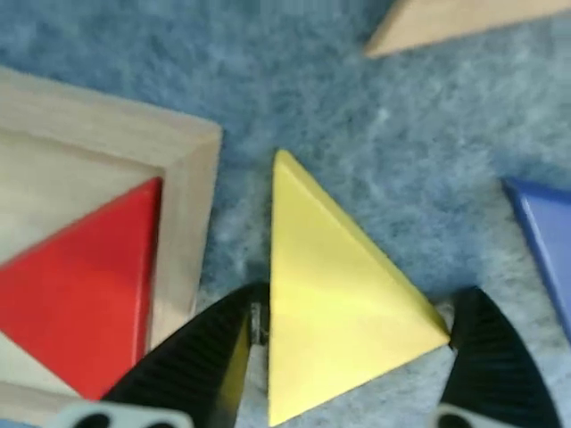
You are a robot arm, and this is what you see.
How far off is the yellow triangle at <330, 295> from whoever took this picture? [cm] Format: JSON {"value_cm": 9.9}
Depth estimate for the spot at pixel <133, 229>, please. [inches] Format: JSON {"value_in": 3.5}
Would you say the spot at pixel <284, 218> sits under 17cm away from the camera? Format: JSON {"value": true}
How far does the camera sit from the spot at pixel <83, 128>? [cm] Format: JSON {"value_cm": 7.9}
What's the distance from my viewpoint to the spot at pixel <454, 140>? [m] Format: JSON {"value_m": 0.082}
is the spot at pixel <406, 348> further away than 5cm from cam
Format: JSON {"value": true}
